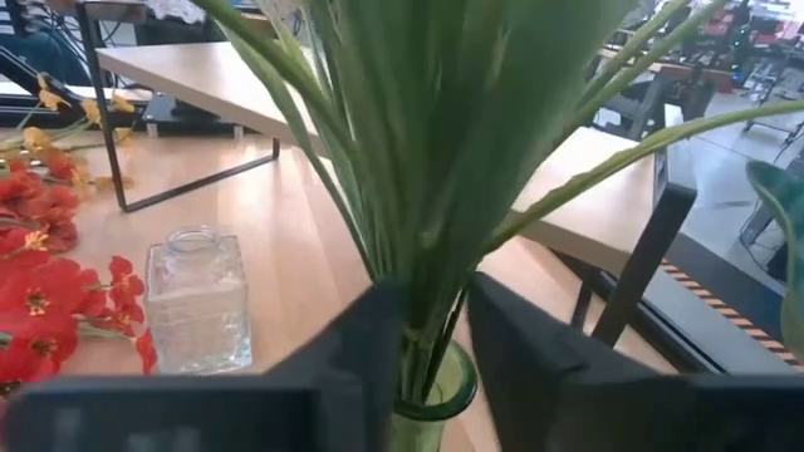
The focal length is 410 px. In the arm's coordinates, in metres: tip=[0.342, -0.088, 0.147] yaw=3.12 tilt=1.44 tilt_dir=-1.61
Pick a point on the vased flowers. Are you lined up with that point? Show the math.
Vased flowers: at (427, 188)
Spot straight below the gripper: (437, 308)
Error right in the picture ≈ -0.010 m
Error up in the picture ≈ -0.008 m, ignoring height (the point only appears above the landing spot because of the viewpoint)
Picture right, in the arm's axes = (cos(yaw), sin(yaw)) = (cos(3.12), sin(3.12)) = (-1.000, 0.022)
Picture up, in the arm's axes = (-sin(yaw), cos(yaw)) = (-0.022, -1.000)
Move = error right × picture right + error up × picture up = -0.010 × (-1.000, 0.022) + (-0.008) × (-0.022, -1.000) = (0.010, 0.008) m
Goal = tip + move = (0.342, -0.088) + (0.010, 0.008) = (0.352, -0.080) m
Distance to move = √(0.010² + 0.008²) = 0.013 m
Lined up (within 0.02 m)? 0.013 < 0.02, so yes
